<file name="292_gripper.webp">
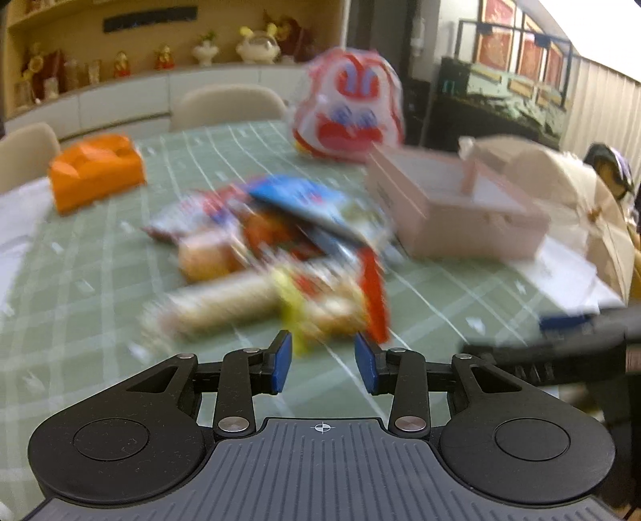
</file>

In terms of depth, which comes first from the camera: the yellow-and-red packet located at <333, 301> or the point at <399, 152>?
The yellow-and-red packet located at <333, 301>
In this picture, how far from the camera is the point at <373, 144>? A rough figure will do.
406 mm
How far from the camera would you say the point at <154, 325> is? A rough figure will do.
195 mm
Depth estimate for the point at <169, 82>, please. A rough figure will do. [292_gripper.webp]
982 mm
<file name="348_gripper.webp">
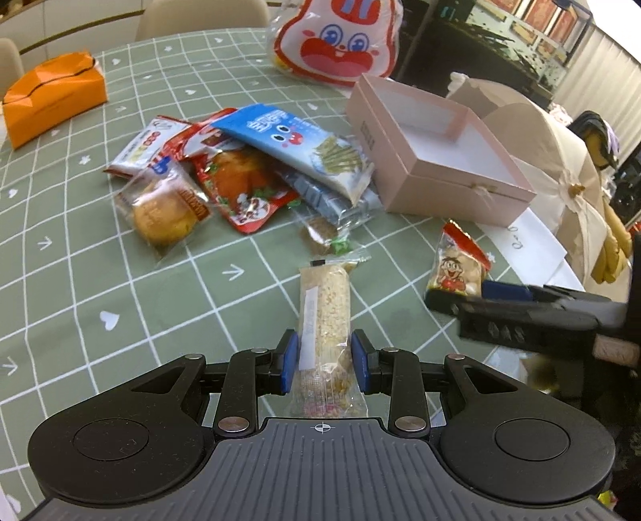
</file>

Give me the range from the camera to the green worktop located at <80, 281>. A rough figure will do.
169 mm
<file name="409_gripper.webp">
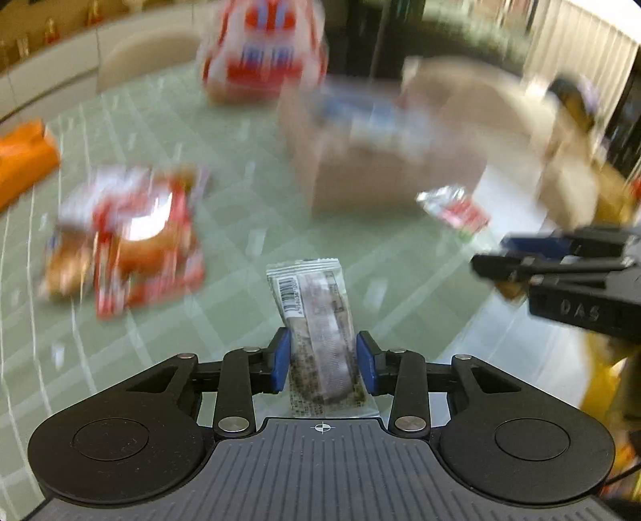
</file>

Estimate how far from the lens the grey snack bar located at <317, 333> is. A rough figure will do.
144 mm
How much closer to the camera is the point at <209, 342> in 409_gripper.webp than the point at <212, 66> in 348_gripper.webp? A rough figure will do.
194 mm
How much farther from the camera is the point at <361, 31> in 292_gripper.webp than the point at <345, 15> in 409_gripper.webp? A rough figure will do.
517 mm
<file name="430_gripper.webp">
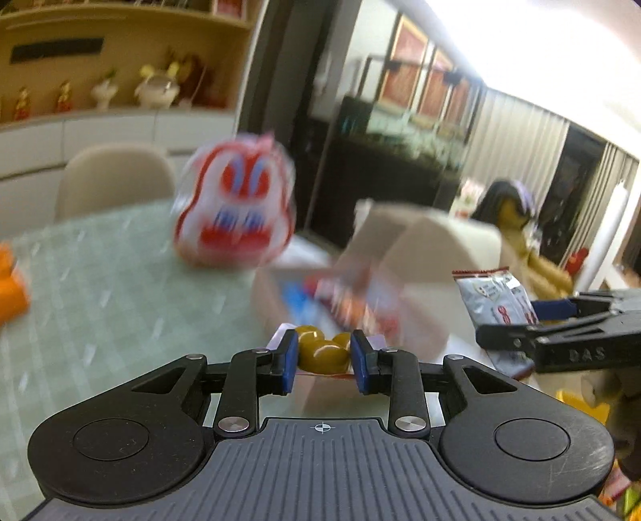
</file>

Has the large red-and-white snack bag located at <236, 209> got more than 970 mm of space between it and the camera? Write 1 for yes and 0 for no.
0
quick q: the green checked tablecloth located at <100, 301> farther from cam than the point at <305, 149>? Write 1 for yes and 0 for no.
0
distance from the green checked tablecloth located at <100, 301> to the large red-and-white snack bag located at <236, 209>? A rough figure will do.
248 mm
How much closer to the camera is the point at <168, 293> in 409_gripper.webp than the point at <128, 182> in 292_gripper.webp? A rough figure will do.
163 mm
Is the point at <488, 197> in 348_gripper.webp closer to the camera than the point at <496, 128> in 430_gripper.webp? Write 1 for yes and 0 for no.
1
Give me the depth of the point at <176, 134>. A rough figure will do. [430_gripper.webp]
1137 mm
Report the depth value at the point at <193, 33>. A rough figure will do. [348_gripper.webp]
406 mm
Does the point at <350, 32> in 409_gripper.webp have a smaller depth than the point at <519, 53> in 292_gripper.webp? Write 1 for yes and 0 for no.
1
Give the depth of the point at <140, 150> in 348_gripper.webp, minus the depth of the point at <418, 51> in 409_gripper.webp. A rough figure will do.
-1411 mm
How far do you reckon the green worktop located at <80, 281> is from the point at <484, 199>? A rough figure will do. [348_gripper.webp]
387 mm
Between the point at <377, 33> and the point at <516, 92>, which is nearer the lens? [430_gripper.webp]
The point at <377, 33>
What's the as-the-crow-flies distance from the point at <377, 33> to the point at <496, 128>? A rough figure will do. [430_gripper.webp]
2495 mm
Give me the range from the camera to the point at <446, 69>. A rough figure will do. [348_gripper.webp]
1701 mm
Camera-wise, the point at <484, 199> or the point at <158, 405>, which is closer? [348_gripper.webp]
The point at <158, 405>
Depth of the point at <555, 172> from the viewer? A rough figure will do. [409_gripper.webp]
424 mm
